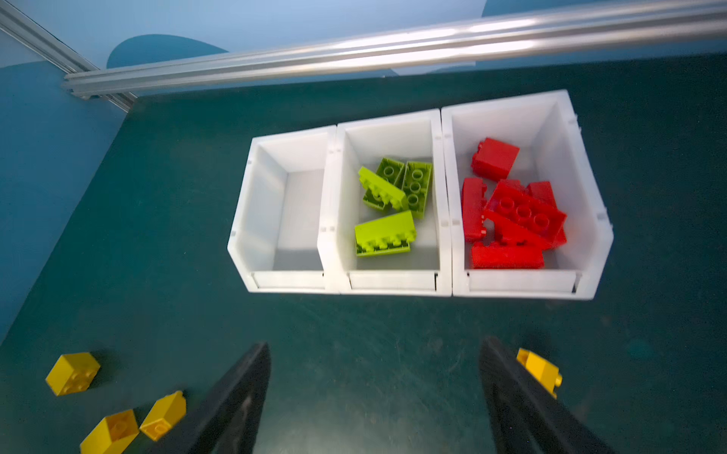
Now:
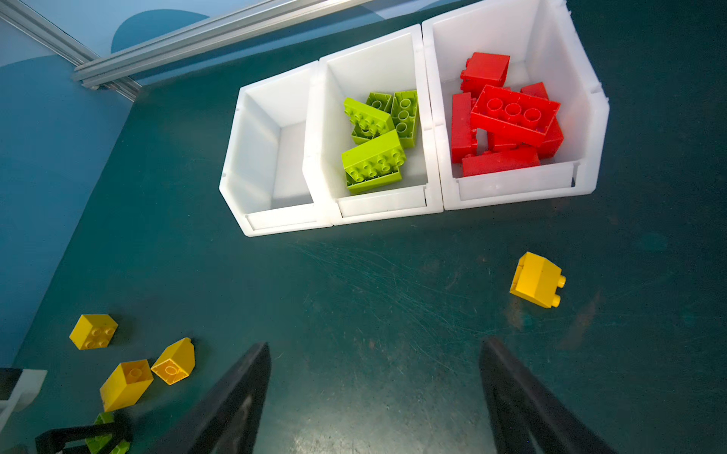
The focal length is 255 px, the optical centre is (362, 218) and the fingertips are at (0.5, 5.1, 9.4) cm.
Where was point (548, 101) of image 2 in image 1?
[556, 210]
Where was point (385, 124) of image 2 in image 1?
[400, 202]
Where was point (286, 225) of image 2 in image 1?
[292, 287]
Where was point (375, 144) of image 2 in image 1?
[388, 222]
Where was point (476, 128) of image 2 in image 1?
[486, 217]
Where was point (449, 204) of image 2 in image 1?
[457, 291]
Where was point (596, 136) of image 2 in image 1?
[598, 257]
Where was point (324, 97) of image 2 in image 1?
[341, 167]
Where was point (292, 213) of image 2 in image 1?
[300, 277]
